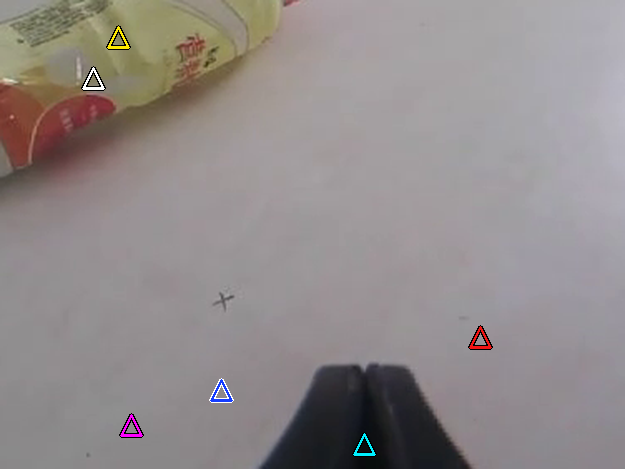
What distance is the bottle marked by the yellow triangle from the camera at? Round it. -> 37 centimetres
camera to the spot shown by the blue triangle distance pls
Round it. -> 34 centimetres
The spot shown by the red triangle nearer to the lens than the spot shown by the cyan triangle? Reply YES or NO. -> NO
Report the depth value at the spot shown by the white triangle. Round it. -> 37 centimetres
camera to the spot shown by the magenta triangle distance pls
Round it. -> 33 centimetres
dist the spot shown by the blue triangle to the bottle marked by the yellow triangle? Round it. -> 16 centimetres
